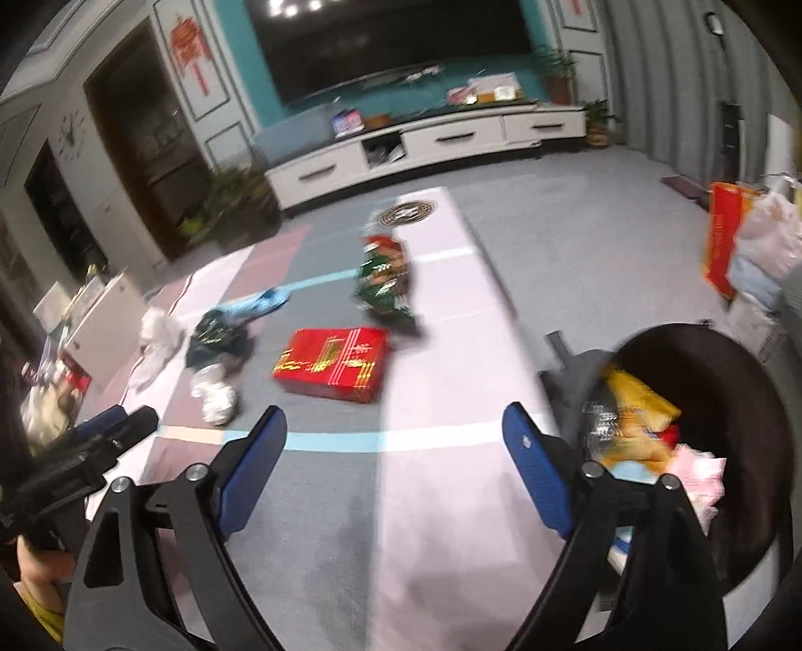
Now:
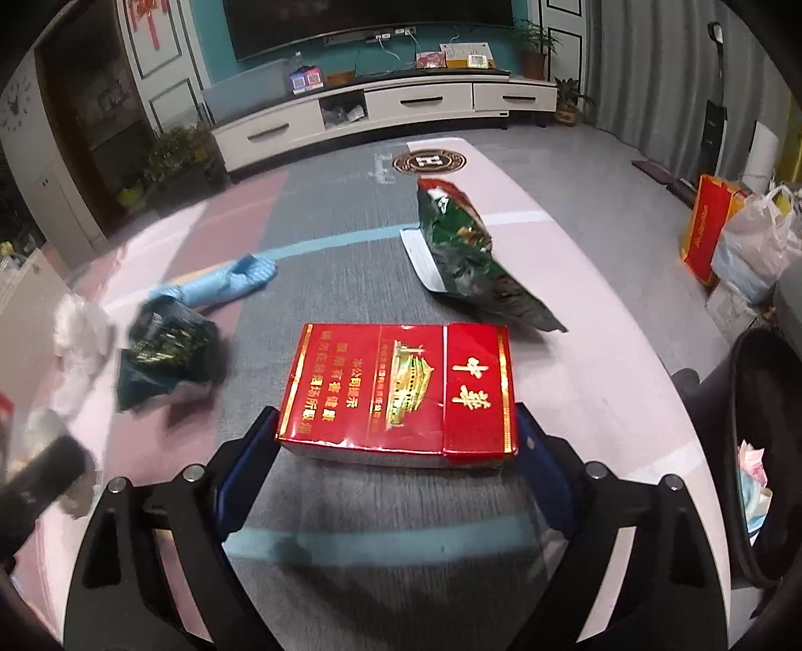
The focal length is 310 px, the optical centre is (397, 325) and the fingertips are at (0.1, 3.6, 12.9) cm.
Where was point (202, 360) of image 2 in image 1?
[235, 344]
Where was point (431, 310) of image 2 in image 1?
[361, 320]
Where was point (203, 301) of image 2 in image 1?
[242, 315]
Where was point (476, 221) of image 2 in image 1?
[396, 262]
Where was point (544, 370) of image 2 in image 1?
[415, 354]
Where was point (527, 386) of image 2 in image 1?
[400, 363]
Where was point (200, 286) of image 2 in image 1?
[241, 306]
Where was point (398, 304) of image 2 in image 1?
[349, 318]
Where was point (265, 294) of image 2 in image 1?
[280, 312]
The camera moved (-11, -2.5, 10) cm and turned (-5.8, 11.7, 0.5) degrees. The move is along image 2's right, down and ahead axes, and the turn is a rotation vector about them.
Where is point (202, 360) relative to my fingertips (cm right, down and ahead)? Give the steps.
Same point in image 1: (235, 344)
Lens distortion: significant, but it mostly cancels in the depth
Without the rotation = (235, 344) rotated by (5.8, -11.7, -0.5) degrees = (144, 315)
Shift in x = 144 − 202 = -58 px
Pixels from centre = 144 − 397 = -253 px
Depth = (focal length × move right − pixels from centre × move ahead) ÷ shift = (310 × (-11) − (-253) × 10) ÷ (-58) = (-3410 − (-2530)) ÷ (-58) = -880 ÷ (-58) = 15.2 cm
Right of the camera ≈ -11.3 cm
Down from the camera ≈ 2.0 cm
From the fingertips = (right, down, depth) − fingertips = (-11.3, 2.0, 15.2) − (0.1, 3.6, 12.9) = (-11.4, -1.6, 2.3) cm
Would the fingertips close on that exact spot? no
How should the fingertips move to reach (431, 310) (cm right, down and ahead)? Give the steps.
Same point in image 1: (361, 320)
Lens distortion: small
Without the rotation = (361, 320) rotated by (5.8, -11.7, -0.5) degrees = (294, 288)
Shift in x = 294 − 431 = -137 px
Pixels from centre = 294 − 397 = -103 px
Depth = (focal length × move right − pixels from centre × move ahead) ÷ shift = (310 × (-11) − (-103) × 10) ÷ (-137) = (-3410 − (-1030)) ÷ (-137) = -2380 ÷ (-137) = 17.4 cm
Right of the camera = (x − centre x) × depth ÷ focal length = (431 − 397) × 17.4 ÷ 310 = 1.9 cm
Down from the camera = (y − centre y) × depth ÷ focal length = (310 − 325) × 17.4 ÷ 310 = -0.8 cm
From the fingertips = (right, down, depth) − fingertips = (1.9, -0.8, 17.4) − (0.1, 3.6, 12.9) = (1.8, -4.4, 4.5) cm
Would the fingertips close on that exact spot? no
